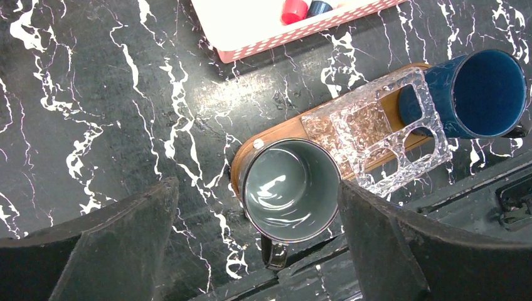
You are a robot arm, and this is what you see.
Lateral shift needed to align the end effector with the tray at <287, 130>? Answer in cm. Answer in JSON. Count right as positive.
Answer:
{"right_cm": 3.2}
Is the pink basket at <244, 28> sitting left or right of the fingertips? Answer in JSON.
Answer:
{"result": "left"}
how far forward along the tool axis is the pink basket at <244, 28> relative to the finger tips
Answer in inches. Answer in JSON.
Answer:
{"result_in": 9.5}
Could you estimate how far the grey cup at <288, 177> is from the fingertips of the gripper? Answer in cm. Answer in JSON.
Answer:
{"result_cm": 16.8}
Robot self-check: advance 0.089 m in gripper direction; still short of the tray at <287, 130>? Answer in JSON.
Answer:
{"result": true}
